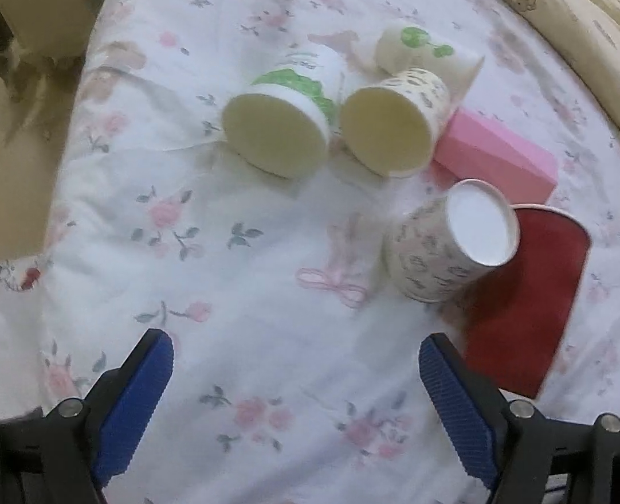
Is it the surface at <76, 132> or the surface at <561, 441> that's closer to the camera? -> surface at <561, 441>
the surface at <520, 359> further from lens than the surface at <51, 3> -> no
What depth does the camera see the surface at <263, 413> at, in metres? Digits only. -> 0.191
